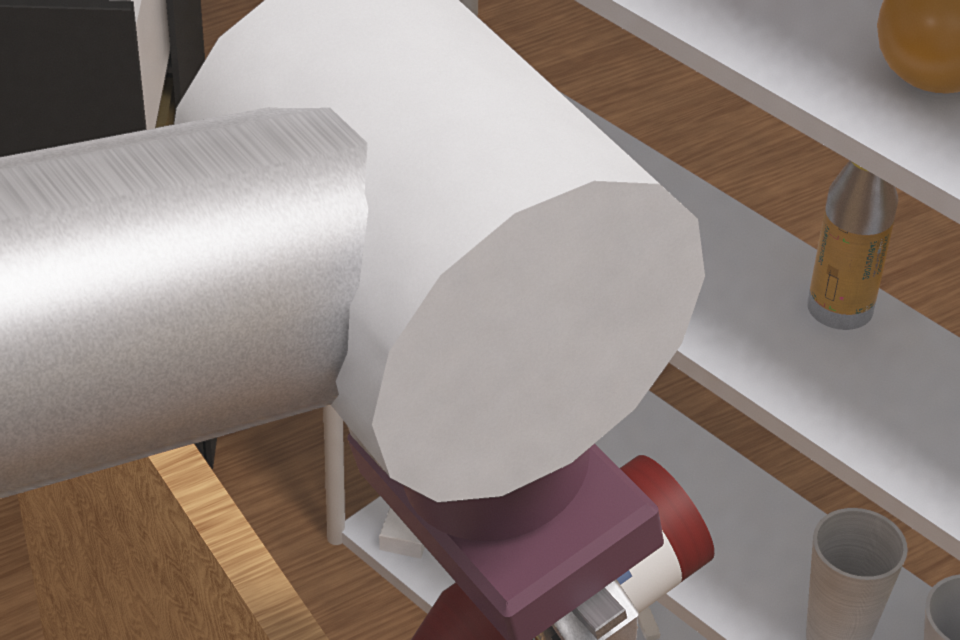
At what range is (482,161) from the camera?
0.504 m

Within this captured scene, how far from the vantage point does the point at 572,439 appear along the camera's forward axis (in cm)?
56.3

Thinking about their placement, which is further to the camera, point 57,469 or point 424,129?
point 424,129

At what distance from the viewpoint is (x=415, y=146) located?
1.679 ft

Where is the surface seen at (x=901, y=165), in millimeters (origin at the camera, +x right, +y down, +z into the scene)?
(250, -92, 1210)

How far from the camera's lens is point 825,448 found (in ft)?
4.559

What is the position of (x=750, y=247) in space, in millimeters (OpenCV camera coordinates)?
(204, -55, 1540)

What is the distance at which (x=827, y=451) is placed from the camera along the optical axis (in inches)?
54.63

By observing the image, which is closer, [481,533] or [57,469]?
[57,469]

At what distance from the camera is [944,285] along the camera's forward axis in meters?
2.303

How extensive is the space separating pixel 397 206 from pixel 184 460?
0.390 meters

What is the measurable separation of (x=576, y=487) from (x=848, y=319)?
0.870 m

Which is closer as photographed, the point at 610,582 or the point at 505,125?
the point at 505,125

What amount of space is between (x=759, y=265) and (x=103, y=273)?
1.097 m

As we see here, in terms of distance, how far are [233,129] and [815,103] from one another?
79.2cm

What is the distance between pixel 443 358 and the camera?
0.509 metres

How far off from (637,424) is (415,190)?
1264mm

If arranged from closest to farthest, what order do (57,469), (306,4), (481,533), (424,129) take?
(57,469)
(424,129)
(306,4)
(481,533)

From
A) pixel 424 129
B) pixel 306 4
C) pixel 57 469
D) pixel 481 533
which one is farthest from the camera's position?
pixel 481 533

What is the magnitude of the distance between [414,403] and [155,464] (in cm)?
37.6

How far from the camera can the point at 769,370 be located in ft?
4.736

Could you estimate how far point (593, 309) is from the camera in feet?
1.746

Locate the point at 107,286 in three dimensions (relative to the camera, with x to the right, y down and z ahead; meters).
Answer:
(-0.086, -0.008, 0.469)
